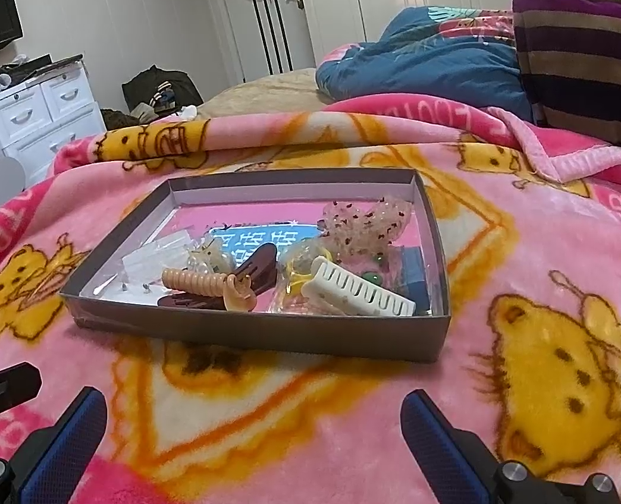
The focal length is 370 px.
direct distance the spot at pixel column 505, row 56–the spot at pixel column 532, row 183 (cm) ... 28.9
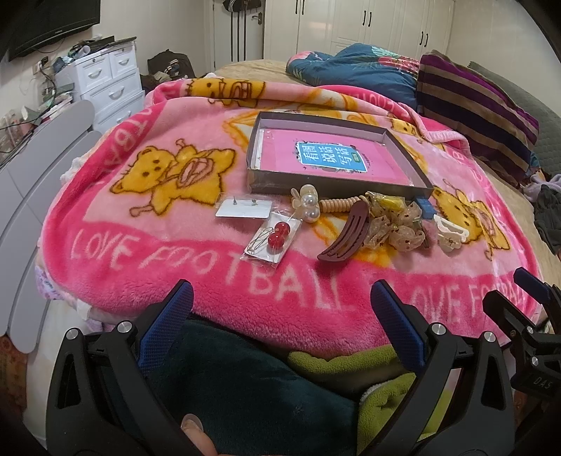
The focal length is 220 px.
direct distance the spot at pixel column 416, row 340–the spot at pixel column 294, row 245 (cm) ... 18.8
